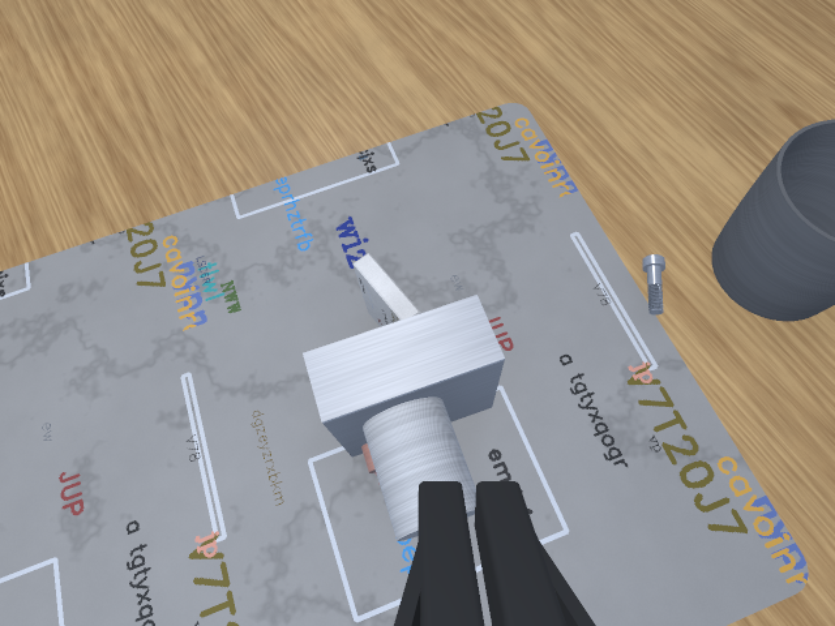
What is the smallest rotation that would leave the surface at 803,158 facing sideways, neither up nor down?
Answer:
1 deg
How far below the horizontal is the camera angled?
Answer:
66 deg
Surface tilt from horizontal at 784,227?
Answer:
90 deg
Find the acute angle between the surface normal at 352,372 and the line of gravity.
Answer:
0 deg
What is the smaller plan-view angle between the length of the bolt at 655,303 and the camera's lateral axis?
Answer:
83 deg
